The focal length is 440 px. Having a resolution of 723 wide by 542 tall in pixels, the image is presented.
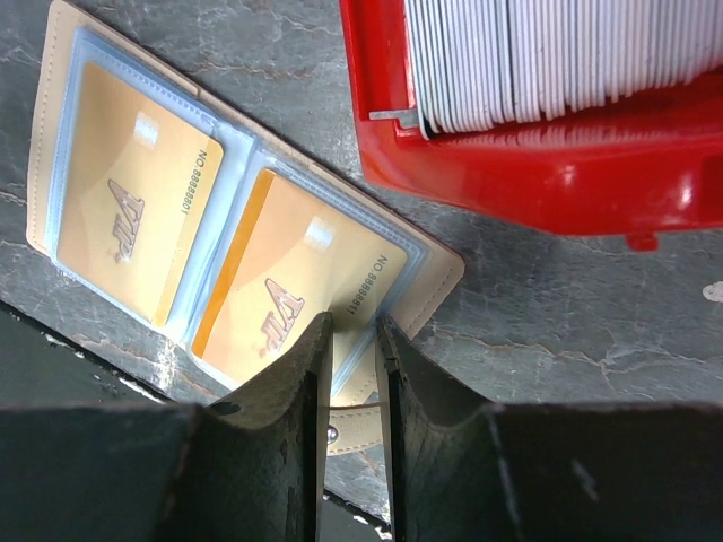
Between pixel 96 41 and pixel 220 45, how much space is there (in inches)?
1.97

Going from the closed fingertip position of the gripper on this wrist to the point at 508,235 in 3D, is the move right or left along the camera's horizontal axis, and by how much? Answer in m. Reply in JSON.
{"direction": "right", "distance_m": 0.046}

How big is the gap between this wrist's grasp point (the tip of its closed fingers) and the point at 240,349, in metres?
0.054

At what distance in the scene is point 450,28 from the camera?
6.6 cm

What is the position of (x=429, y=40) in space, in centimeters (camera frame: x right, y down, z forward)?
(1.1, -3.6, 6.8)

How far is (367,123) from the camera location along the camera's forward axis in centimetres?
9.4

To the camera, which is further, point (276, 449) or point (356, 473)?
point (356, 473)

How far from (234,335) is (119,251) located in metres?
0.057

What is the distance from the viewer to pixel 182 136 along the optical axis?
14.9cm

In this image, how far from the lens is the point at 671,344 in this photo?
0.126 metres

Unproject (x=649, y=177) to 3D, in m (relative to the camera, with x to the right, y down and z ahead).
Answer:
(0.030, -0.010, 0.045)

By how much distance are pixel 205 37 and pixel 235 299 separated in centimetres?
8.9

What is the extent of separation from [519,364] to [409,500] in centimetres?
8.8

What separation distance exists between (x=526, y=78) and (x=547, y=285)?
8.1 centimetres

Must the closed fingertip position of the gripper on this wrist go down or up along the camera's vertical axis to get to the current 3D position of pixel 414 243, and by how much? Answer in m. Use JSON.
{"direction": "up", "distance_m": 0.027}

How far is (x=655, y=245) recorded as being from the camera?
11.3 cm

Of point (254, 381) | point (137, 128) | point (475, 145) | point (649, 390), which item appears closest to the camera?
point (475, 145)

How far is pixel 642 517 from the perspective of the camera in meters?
0.029

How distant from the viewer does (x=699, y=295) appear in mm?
119

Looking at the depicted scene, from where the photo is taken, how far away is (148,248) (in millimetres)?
169

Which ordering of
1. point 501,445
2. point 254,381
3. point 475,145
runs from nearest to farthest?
point 501,445 < point 475,145 < point 254,381

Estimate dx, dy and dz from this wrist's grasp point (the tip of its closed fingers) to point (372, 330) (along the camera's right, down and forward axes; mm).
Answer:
(7, 3, 8)

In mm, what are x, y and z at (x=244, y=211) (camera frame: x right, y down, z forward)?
(-40, -21, 153)

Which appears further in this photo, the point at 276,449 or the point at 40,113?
the point at 40,113

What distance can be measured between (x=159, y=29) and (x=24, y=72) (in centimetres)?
6.7

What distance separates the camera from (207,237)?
16.0 cm

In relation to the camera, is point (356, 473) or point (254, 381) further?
point (356, 473)
